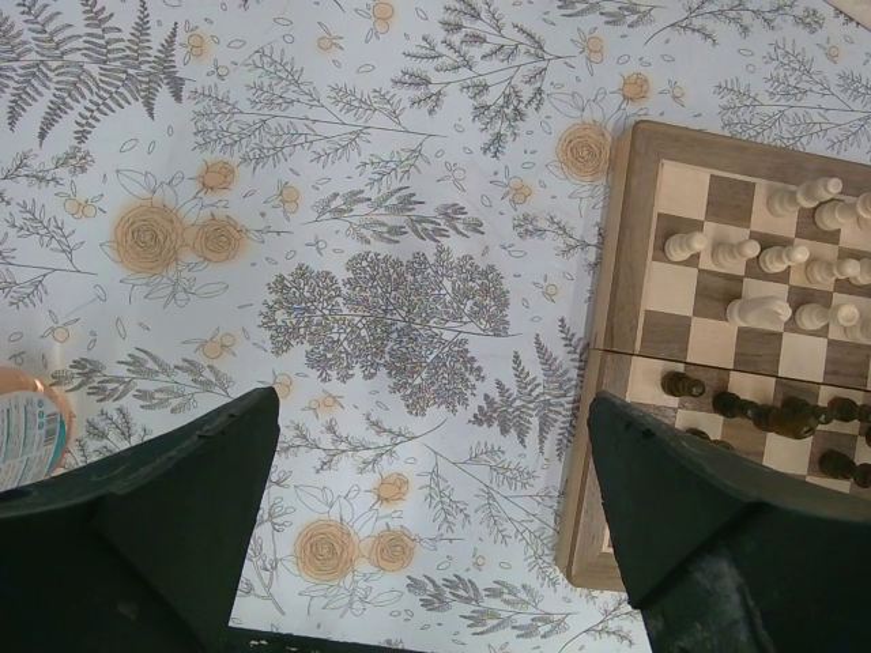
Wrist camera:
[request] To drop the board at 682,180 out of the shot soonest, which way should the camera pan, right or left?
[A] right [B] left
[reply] B
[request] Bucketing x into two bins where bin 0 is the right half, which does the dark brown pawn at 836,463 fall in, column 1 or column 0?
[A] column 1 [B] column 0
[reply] B
